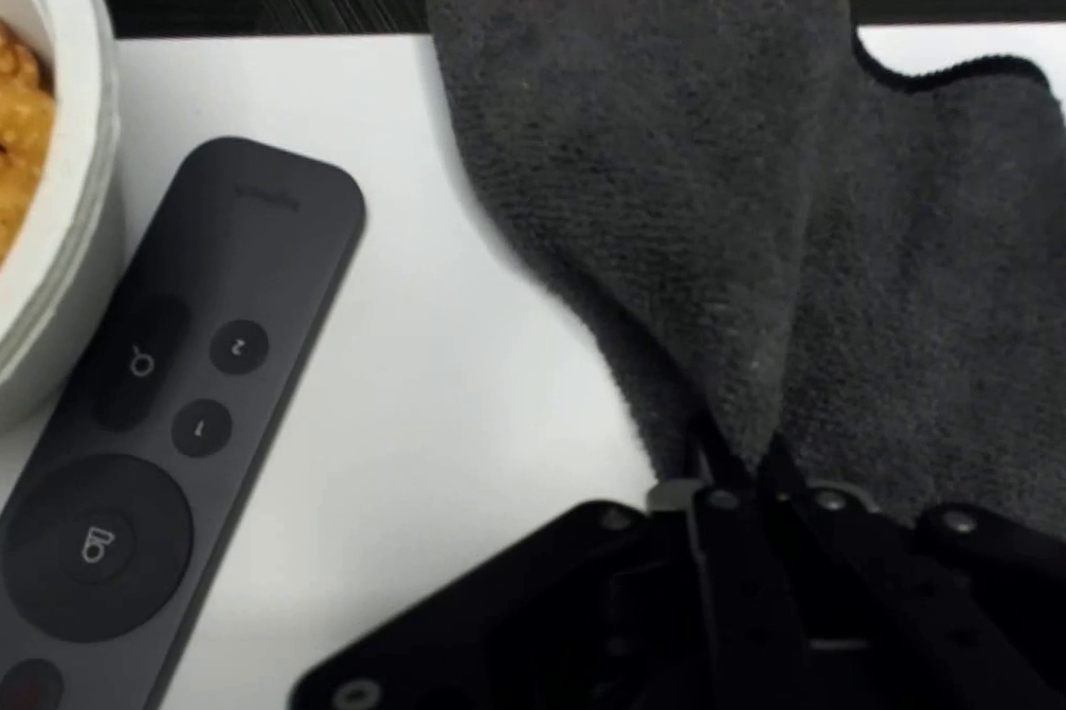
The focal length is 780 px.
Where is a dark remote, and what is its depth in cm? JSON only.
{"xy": [69, 623], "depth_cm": 16.1}
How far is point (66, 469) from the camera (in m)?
0.17
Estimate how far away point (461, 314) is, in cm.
18.5
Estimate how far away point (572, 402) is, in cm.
18.1
